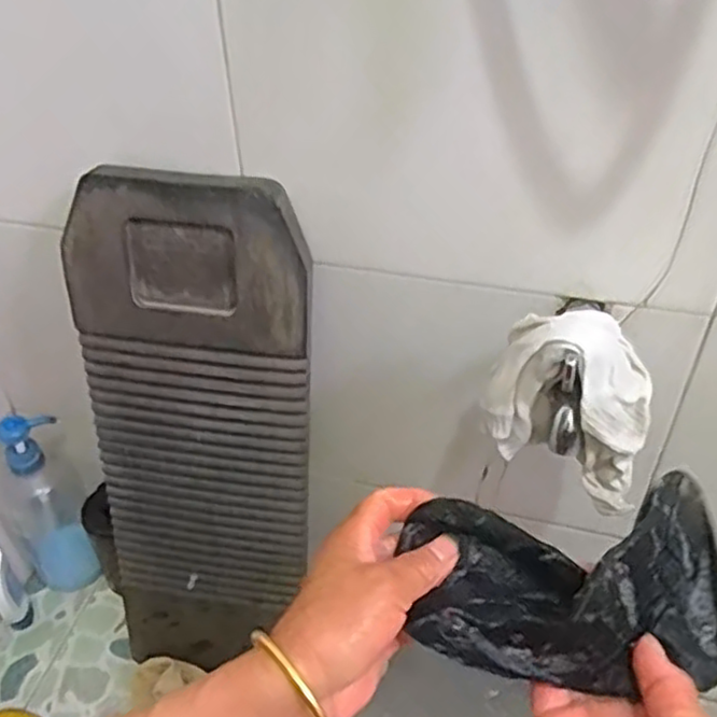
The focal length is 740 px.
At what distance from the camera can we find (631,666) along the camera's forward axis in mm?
347

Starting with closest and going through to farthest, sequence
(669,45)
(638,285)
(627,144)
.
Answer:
(669,45) < (627,144) < (638,285)

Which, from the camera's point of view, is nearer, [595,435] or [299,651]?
[299,651]

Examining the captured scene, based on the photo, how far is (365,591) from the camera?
13.27 inches

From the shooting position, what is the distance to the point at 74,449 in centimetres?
83.0

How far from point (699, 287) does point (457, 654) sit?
296 mm

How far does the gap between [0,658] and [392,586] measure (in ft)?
2.214

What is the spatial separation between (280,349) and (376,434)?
0.151 m

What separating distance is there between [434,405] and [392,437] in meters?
0.056

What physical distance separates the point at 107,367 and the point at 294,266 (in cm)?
19.8

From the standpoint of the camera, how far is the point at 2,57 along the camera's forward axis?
0.621 meters

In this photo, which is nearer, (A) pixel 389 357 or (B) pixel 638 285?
(B) pixel 638 285

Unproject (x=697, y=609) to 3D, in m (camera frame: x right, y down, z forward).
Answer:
(0.166, 0.124, 0.370)

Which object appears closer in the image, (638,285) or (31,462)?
(638,285)

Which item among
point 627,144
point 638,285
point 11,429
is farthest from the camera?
point 11,429

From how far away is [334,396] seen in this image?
660mm

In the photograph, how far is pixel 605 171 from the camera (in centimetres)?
46.5

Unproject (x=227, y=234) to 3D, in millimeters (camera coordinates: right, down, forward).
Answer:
(-93, -88, 527)

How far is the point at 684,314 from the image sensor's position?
0.516 metres

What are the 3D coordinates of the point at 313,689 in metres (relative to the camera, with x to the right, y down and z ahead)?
(-0.020, 0.146, 0.323)

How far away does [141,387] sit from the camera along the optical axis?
0.616 meters

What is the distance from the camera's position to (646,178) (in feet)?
1.503

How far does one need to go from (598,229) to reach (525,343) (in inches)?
4.38
